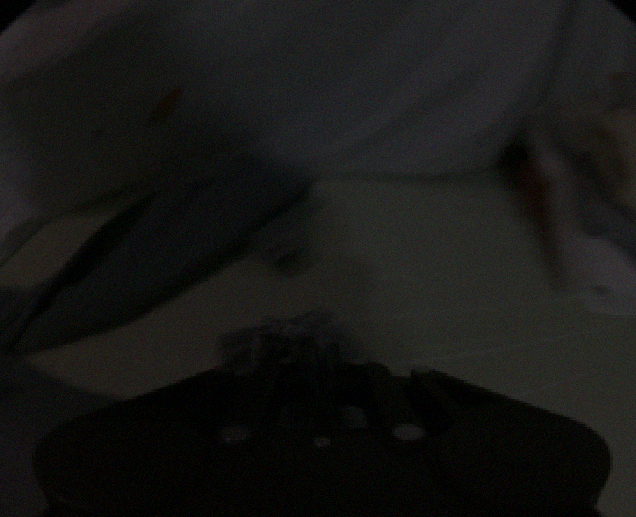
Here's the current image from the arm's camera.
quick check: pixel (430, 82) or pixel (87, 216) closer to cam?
pixel (430, 82)
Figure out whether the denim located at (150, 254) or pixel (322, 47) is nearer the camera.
pixel (322, 47)
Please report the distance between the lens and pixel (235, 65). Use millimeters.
276
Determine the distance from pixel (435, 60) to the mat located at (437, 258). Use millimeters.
266
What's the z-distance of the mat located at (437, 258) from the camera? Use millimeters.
314
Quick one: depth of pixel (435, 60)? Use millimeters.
292
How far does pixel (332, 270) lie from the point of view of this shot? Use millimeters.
312
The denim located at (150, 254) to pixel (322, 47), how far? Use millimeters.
340
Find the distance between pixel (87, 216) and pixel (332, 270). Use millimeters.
465
